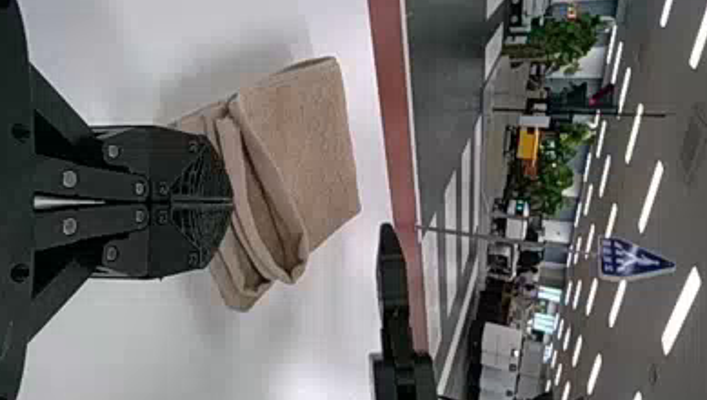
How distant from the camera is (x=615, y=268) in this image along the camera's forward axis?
2.889 m

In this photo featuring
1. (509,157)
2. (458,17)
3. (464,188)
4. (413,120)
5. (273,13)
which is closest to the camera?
(273,13)

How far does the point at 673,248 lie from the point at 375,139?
5850 millimetres

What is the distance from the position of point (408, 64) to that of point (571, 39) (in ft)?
21.776

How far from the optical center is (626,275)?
282.4 centimetres

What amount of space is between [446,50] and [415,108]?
108.8 centimetres

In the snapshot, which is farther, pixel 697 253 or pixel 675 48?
pixel 675 48

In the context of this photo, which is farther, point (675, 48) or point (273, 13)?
point (675, 48)

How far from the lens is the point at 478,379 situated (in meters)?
8.104

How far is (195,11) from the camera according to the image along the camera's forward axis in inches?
11.86

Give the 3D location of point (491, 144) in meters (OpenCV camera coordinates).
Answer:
(2.658, -1.066, 7.498)

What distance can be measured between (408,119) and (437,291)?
2556mm

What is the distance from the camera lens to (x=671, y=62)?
5.919 meters

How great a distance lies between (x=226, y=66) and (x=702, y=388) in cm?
510.7

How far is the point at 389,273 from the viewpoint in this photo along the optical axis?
390 millimetres

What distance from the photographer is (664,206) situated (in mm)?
5331

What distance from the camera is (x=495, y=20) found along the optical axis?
261.70 inches

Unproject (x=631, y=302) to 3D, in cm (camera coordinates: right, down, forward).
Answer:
(428.3, 158.4, 588.5)

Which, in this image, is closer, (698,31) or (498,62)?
(698,31)

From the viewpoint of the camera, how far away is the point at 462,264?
6347 millimetres

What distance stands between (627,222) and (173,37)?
8452mm

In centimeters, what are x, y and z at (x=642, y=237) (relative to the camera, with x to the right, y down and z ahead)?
(459.9, 59.4, 608.2)

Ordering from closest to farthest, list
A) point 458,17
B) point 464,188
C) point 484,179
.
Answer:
point 458,17 < point 464,188 < point 484,179
